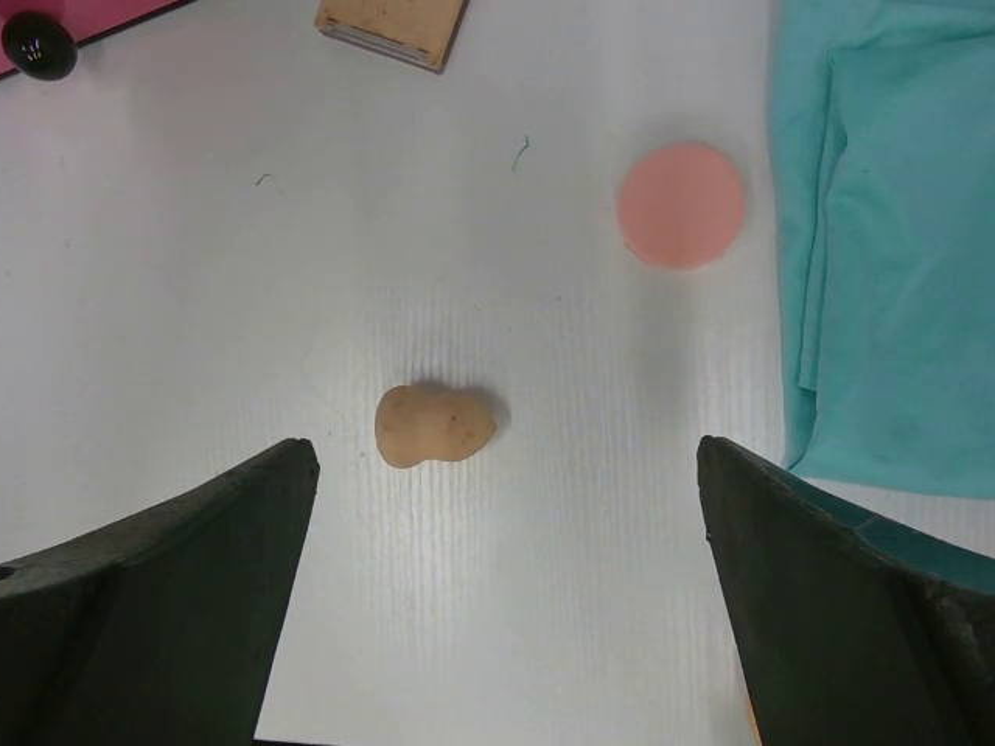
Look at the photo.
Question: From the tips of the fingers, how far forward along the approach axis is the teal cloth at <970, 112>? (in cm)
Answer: Approximately 16.7 cm.

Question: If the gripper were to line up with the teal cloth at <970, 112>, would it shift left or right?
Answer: Right.

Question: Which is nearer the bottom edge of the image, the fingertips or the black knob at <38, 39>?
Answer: The fingertips are closer to the bottom edge than the black knob at <38, 39>.

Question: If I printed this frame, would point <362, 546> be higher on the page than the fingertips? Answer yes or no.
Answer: No.

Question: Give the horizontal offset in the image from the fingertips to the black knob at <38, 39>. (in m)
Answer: 0.216 m to the left, roughly.

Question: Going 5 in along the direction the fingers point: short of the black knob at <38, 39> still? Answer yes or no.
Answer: Yes.

